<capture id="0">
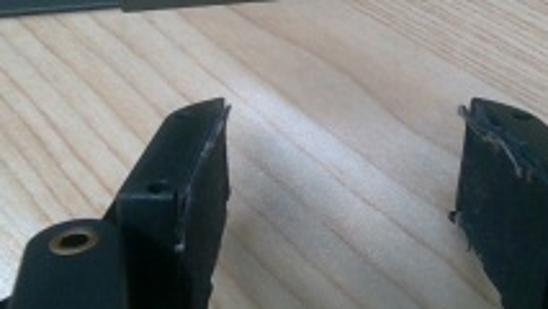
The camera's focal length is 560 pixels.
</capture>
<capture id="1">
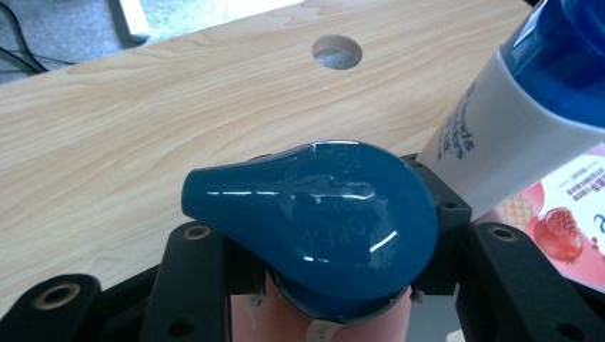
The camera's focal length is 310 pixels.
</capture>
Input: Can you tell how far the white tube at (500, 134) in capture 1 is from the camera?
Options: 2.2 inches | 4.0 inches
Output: 4.0 inches
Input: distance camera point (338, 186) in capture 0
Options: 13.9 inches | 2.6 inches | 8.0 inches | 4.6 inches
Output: 4.6 inches
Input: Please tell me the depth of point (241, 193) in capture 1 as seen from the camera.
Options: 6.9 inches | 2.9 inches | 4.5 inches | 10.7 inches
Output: 2.9 inches
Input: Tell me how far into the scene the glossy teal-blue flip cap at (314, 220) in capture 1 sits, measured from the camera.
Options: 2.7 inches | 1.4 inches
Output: 2.7 inches
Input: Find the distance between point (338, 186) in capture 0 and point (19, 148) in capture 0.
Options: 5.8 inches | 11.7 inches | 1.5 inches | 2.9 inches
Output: 2.9 inches
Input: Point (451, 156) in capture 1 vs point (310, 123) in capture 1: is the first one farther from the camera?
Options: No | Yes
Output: No
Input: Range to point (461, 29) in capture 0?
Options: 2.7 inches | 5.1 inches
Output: 5.1 inches
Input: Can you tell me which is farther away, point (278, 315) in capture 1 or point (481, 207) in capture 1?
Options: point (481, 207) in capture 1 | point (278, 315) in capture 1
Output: point (481, 207) in capture 1
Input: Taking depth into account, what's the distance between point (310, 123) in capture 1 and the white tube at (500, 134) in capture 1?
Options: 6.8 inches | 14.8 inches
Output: 6.8 inches
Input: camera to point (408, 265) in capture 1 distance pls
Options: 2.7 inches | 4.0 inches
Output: 2.7 inches
